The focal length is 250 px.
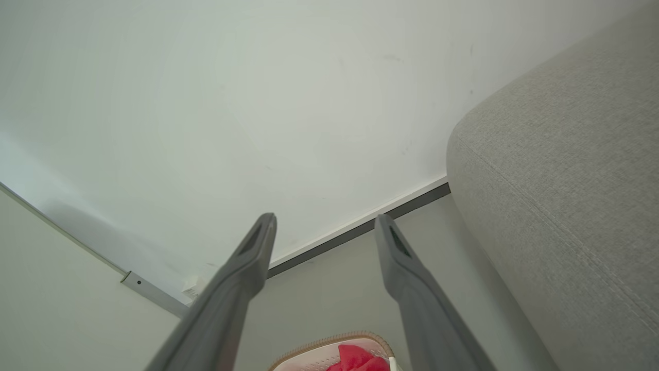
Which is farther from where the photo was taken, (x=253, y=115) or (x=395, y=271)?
(x=253, y=115)

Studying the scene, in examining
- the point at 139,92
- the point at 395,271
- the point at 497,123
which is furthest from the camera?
the point at 139,92

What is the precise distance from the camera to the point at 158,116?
66.2cm

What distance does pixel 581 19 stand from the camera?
1.676 ft

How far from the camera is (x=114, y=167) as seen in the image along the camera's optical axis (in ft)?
2.468

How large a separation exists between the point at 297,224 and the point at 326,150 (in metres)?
0.292

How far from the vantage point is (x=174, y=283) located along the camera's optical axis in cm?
107.0

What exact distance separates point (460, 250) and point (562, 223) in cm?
43.8

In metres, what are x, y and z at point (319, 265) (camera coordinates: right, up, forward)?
(-0.032, -0.215, 0.905)

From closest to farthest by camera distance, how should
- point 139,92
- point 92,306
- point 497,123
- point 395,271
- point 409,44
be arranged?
point 395,271, point 497,123, point 409,44, point 139,92, point 92,306

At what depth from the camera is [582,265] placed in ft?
0.634

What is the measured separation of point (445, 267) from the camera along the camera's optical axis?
0.615m

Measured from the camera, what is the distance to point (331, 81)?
60.6 cm

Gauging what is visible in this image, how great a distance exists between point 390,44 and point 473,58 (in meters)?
0.197

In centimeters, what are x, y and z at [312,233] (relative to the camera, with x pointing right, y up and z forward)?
(-5.7, -9.9, 89.1)

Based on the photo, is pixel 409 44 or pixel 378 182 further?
pixel 378 182

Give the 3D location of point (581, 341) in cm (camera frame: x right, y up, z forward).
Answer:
(20.8, -11.3, 19.4)

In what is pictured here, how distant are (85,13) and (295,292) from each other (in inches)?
36.30

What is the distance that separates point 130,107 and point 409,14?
72.1cm

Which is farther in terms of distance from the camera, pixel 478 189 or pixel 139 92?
pixel 139 92

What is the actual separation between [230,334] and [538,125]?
363 mm

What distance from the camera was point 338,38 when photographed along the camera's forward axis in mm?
554

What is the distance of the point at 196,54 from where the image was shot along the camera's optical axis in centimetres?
57.6
